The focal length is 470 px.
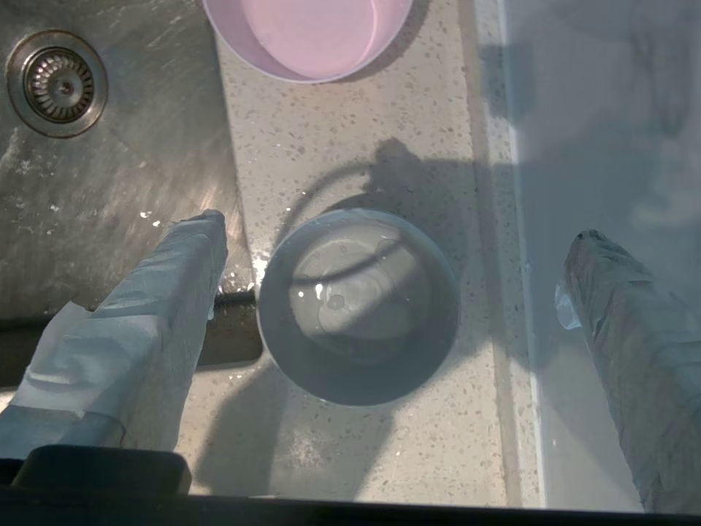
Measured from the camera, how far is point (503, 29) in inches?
10.14

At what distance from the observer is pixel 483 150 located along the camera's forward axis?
28.1 cm

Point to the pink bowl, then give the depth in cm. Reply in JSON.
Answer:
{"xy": [310, 33], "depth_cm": 30.1}

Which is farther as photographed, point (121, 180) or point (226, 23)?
point (121, 180)

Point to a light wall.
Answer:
[671, 146]

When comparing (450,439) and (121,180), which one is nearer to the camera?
(450,439)

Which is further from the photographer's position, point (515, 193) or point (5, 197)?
point (5, 197)

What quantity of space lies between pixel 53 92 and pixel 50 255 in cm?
18.8

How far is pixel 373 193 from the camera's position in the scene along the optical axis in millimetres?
313

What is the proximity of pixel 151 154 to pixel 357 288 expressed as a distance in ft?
1.15

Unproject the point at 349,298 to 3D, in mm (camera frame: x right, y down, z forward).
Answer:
(-1, 24, 319)

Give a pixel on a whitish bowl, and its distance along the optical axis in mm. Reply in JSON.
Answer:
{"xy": [357, 307], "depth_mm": 321}

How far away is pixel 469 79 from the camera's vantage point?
291 mm

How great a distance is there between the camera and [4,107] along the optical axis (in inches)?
21.42

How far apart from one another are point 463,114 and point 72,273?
1.600 feet

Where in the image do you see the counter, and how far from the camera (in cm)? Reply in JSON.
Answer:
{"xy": [351, 146], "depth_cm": 31.0}

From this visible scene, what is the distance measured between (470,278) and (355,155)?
11.2 centimetres

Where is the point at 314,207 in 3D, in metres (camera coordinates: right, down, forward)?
(-0.024, -0.037, 0.317)

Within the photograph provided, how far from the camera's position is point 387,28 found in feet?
0.94

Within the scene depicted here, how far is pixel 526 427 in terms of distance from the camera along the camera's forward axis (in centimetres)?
28.8

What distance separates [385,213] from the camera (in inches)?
11.34
